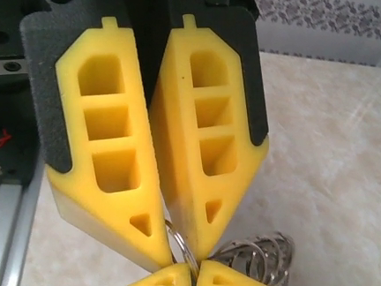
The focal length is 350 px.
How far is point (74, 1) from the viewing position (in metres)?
0.088

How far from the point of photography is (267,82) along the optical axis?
0.630m

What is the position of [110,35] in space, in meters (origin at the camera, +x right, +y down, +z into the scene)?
(-0.020, -0.027, 0.088)

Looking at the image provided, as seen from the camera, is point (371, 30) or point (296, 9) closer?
point (296, 9)

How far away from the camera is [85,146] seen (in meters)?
0.082

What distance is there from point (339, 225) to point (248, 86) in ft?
1.292

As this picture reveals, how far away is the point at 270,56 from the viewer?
0.699 m

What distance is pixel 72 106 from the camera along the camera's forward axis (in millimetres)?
82

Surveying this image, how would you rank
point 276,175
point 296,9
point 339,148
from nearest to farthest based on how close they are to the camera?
point 276,175 < point 339,148 < point 296,9

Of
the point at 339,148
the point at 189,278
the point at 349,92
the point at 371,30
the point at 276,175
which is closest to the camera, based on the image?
the point at 189,278

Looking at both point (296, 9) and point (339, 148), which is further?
point (296, 9)

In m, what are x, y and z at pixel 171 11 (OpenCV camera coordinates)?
(-0.005, -0.035, 0.093)

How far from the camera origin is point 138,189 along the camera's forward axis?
0.086 m

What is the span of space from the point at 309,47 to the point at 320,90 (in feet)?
0.623

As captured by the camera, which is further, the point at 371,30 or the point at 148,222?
the point at 371,30

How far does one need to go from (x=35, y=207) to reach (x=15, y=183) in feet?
0.122

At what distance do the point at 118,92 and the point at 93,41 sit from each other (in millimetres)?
15

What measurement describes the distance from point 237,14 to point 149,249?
69mm

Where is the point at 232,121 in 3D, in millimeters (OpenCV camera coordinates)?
(11, -6, 95)

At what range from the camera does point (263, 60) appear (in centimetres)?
68.4

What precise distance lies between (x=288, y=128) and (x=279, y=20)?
0.305m

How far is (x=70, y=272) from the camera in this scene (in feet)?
1.068

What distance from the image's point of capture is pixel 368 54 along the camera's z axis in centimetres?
82.7
